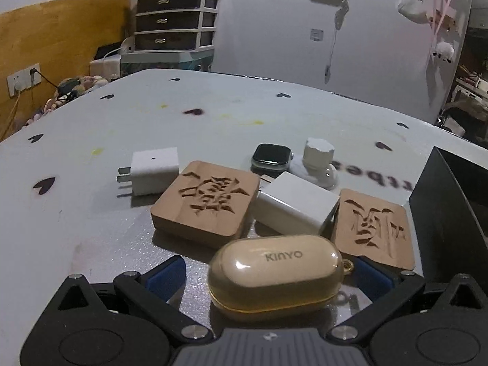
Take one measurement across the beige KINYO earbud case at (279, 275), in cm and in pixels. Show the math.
Real size ≈ 4.2 cm
Endpoints: (276, 236), (283, 316)
Apparent size = sqrt((283 - 276)^2 + (316 - 236)^2) = 80 px
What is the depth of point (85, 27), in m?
0.724
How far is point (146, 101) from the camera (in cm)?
37.6
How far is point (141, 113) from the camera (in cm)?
33.6
